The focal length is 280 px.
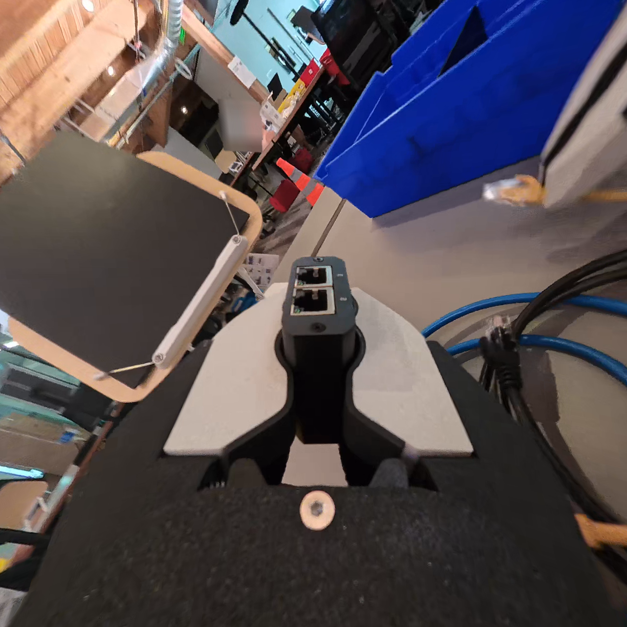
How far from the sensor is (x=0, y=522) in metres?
1.872

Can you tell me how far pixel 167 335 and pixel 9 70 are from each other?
535.6 cm

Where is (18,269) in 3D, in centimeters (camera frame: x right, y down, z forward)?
(-42.9, -6.4, 42.6)

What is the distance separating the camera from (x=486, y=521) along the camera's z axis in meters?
0.047

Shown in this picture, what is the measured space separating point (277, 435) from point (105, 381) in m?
0.409

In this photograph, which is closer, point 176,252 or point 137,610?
point 137,610

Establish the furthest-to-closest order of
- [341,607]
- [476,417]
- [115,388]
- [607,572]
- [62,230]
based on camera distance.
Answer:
[62,230]
[115,388]
[607,572]
[476,417]
[341,607]

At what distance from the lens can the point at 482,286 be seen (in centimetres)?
20.7

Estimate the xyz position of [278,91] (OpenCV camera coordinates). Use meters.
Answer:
(-0.517, -3.329, 4.262)

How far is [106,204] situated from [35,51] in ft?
17.422

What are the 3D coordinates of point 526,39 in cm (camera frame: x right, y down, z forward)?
(12.9, -16.6, 16.6)

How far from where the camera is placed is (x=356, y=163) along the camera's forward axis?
1.048 ft

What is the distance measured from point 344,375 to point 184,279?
0.374 metres

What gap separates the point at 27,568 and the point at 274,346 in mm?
1471

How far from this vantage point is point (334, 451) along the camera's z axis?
0.238 m

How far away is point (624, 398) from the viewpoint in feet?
0.396

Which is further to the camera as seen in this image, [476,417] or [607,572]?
[607,572]

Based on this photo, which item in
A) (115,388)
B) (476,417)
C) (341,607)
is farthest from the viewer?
(115,388)

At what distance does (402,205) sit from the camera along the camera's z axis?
1.173 feet

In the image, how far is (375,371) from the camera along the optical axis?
8.2cm

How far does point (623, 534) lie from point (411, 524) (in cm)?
9.9

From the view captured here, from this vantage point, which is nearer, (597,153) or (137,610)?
(137,610)

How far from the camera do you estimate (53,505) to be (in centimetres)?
184.5
